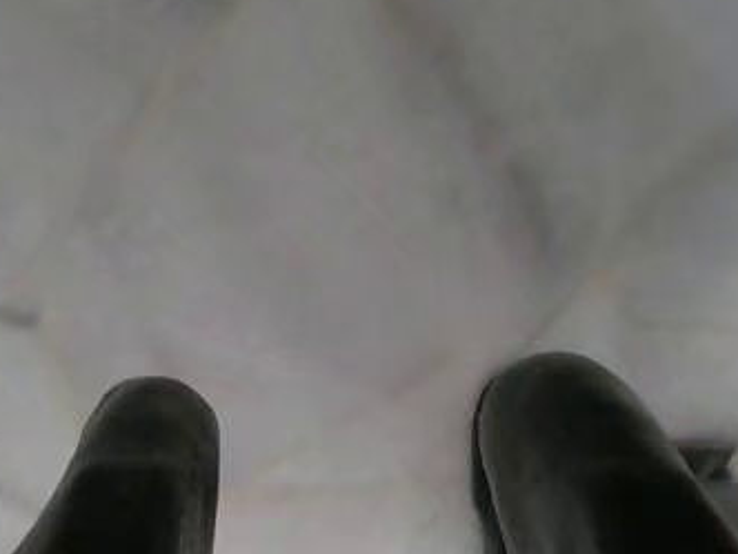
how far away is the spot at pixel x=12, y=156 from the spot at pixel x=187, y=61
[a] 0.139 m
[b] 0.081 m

a

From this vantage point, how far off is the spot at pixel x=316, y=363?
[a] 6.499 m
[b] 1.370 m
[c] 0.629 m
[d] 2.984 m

c

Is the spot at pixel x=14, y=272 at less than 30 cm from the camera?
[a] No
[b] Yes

a

